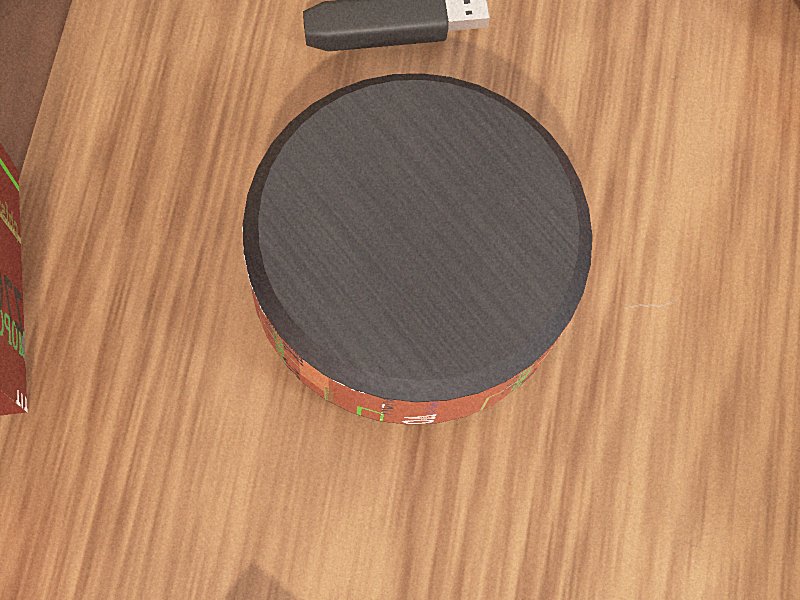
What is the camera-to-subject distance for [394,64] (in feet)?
1.07

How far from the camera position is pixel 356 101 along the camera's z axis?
11.21 inches

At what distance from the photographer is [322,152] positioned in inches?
11.03

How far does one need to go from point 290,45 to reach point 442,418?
0.12 m

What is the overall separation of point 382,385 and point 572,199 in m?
0.07

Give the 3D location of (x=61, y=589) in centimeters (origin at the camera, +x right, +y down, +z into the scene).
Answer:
(-8.2, 7.0, 28.0)

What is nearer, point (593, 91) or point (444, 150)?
point (444, 150)

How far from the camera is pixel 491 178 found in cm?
28.0

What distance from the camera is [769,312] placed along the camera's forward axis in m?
0.31

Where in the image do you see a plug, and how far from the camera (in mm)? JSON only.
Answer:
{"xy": [389, 22], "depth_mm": 320}

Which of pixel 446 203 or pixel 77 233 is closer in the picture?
pixel 446 203

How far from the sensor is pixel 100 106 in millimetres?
319

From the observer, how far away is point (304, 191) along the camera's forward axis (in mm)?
277

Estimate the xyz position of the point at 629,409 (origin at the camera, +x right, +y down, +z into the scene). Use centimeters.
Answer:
(6.0, 2.9, 30.1)

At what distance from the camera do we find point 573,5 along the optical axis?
33.7 cm

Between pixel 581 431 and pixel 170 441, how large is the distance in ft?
0.34

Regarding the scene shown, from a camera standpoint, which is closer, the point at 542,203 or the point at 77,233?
the point at 542,203

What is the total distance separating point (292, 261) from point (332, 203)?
0.02 m
